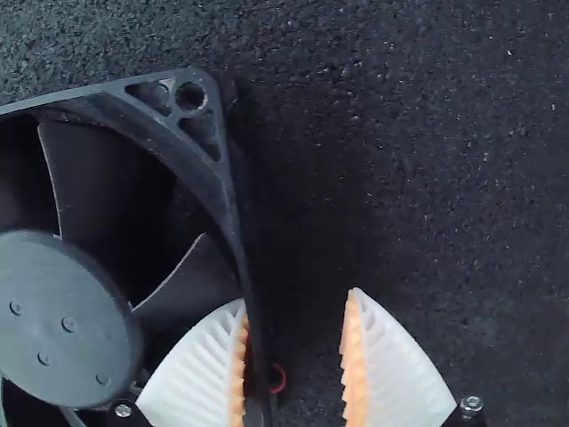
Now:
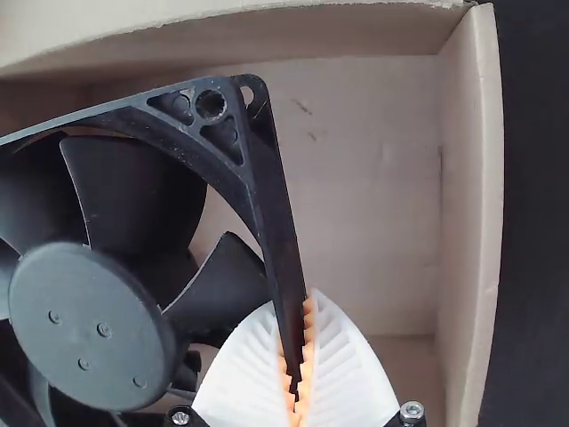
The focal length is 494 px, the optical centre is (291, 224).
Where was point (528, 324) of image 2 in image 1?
out of view
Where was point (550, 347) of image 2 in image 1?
out of view
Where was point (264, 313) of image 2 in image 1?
moved
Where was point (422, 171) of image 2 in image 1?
out of view
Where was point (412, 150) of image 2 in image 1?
out of view
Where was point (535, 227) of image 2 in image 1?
out of view
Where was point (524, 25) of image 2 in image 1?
out of view
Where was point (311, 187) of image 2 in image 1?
out of view
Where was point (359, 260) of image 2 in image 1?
out of view
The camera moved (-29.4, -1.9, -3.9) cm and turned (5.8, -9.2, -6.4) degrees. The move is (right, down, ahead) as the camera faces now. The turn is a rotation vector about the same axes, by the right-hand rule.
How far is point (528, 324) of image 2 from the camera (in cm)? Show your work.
In image 1: out of view, so can't triangulate
Depth by eye ≈ 19.9 cm
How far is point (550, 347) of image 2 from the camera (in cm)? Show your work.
In image 1: out of view, so can't triangulate
Depth by eye ≈ 19.8 cm
